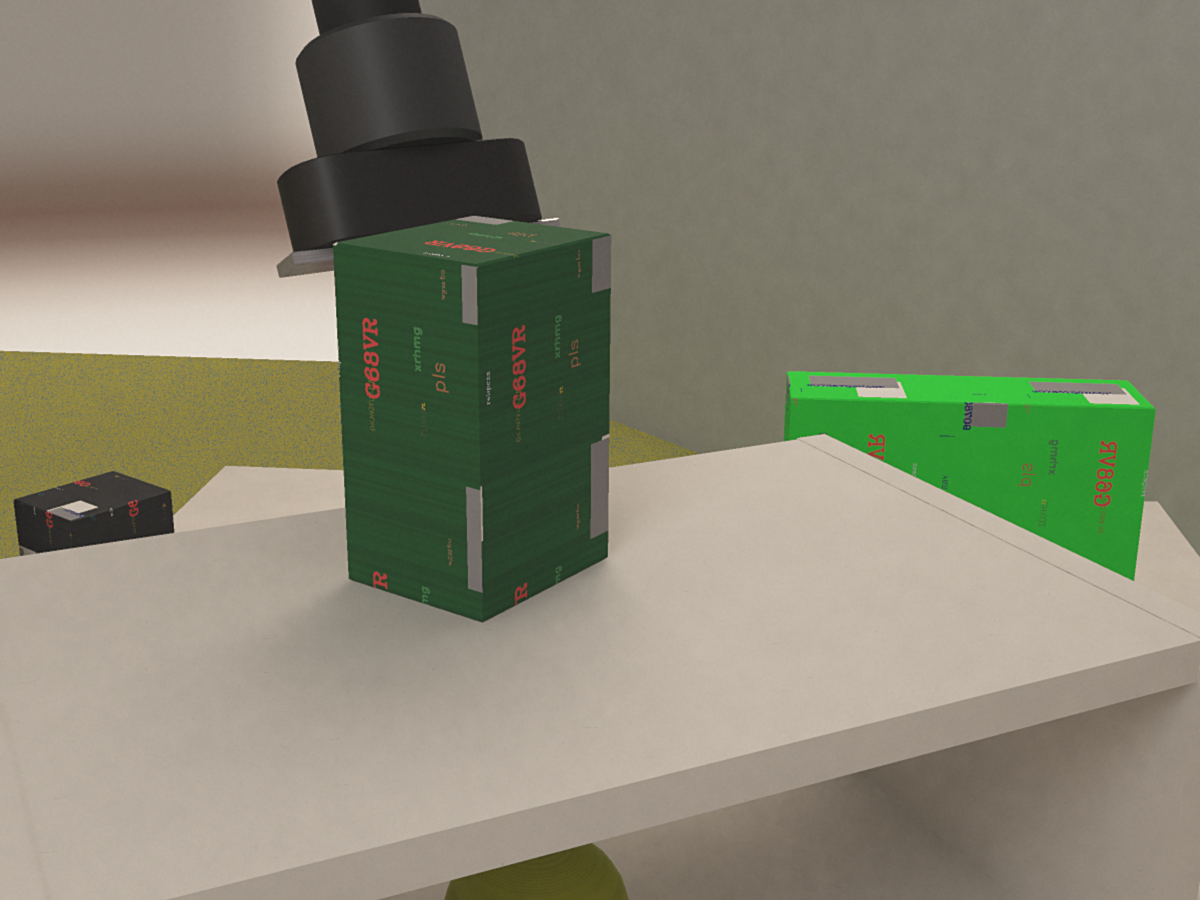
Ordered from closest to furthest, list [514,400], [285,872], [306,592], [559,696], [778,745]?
[285,872] < [778,745] < [559,696] < [514,400] < [306,592]

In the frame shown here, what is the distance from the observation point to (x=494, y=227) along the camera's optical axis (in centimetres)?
54.5

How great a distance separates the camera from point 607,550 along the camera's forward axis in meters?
0.57

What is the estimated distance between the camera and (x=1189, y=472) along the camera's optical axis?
3356 mm

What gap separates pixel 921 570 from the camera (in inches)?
22.26

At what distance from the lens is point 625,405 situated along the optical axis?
497.4 centimetres

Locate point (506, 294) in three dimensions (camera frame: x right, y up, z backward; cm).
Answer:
(-3.1, 5.1, -49.3)

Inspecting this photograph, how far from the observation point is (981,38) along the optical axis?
141.24 inches

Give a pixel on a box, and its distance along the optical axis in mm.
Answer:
[474, 409], 494 mm

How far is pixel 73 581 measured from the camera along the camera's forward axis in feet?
1.80

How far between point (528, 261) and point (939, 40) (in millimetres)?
3431

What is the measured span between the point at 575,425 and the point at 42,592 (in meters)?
0.20

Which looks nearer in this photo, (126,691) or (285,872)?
(285,872)

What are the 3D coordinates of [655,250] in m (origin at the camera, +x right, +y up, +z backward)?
(0.173, 0.623, -4.704)

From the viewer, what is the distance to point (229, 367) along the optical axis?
5.66 m

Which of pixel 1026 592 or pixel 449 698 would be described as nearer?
pixel 449 698

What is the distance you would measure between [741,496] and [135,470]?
4135mm

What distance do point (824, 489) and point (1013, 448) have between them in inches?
8.27
